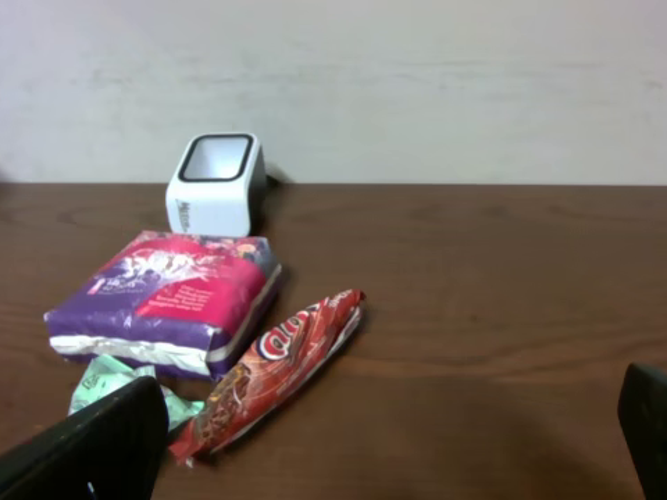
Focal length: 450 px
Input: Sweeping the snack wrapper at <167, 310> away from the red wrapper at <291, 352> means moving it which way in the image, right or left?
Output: left
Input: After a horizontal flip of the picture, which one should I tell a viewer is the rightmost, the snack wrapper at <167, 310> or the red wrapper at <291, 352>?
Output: the snack wrapper
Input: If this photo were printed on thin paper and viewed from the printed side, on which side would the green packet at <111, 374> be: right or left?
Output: left
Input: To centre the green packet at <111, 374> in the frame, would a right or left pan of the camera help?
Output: left
